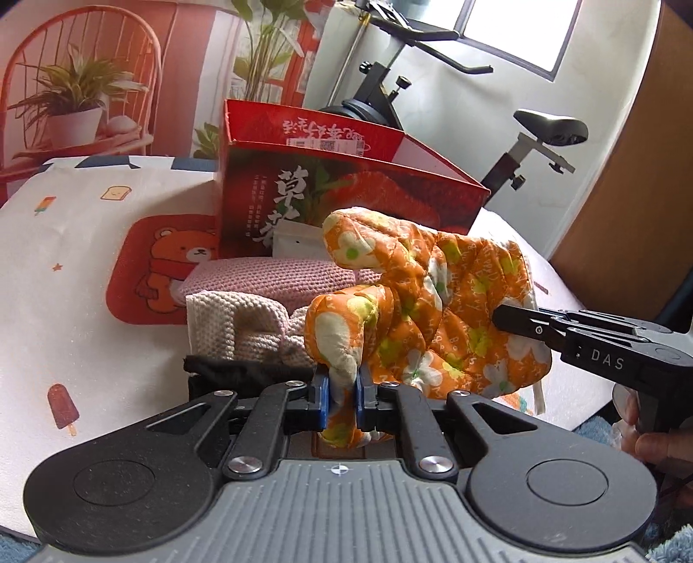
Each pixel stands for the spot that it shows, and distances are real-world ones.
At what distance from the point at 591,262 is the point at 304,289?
0.618m

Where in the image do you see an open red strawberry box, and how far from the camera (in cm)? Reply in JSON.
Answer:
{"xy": [347, 191], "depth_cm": 30.0}

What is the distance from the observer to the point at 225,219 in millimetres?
279

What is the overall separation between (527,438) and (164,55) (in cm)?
88.6

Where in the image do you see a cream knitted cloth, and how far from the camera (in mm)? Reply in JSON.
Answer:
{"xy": [234, 321], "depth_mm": 205}

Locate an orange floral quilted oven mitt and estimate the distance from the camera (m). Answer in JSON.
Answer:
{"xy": [433, 312], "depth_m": 0.195}

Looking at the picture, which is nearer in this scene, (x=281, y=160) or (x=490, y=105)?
(x=281, y=160)

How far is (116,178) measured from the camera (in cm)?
39.3

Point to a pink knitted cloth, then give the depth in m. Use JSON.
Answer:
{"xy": [269, 277], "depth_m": 0.250}

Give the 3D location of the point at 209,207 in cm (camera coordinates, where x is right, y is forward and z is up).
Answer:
(-17.4, 39.5, 11.3)

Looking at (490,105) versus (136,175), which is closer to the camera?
(136,175)

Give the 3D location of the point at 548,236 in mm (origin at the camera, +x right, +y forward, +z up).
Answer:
(815, 1067, 219)

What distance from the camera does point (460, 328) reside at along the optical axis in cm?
20.7

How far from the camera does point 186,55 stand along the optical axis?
1.861 ft

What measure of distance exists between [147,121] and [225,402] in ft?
2.742

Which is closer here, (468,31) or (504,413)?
(504,413)

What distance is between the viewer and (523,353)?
0.194 m

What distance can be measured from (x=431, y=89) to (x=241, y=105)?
1.099m

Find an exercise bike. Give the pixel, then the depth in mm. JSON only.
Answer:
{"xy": [520, 143], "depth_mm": 799}

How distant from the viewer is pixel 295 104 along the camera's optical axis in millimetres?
922

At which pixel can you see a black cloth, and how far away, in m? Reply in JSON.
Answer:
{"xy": [243, 373], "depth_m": 0.172}

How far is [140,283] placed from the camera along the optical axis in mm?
264

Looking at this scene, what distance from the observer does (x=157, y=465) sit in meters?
0.053
